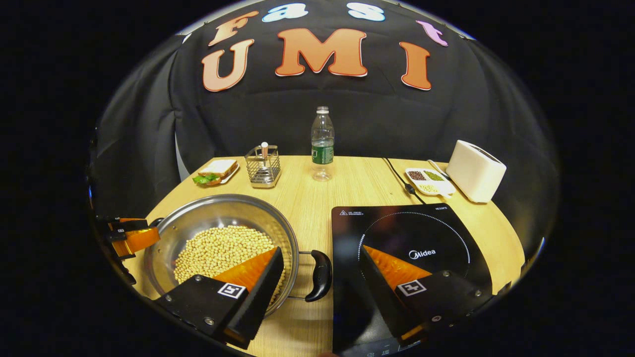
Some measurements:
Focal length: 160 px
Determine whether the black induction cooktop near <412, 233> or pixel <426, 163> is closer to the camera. The black induction cooktop near <412, 233>, I think.
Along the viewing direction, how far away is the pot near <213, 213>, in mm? Estimated at 253 millimetres.
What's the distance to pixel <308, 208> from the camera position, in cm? It's about 34.7 centimetres away.
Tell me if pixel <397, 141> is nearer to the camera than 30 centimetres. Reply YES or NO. NO
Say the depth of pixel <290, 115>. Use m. 0.578 metres, roughly.
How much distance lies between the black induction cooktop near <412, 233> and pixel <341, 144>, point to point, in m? Somewhere around 0.513 metres.
